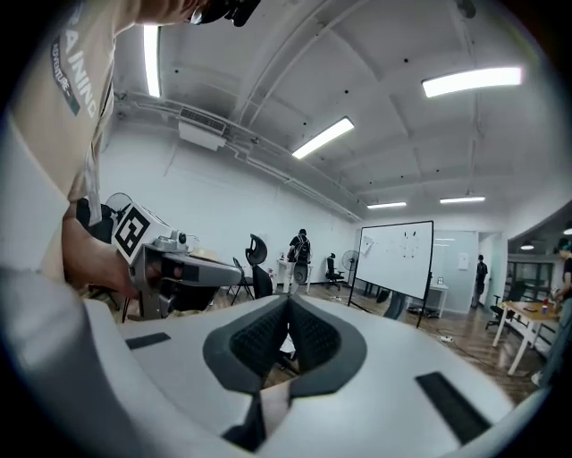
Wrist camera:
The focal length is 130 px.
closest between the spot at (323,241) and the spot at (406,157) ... spot at (406,157)
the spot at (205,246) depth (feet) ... 8
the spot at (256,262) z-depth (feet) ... 3
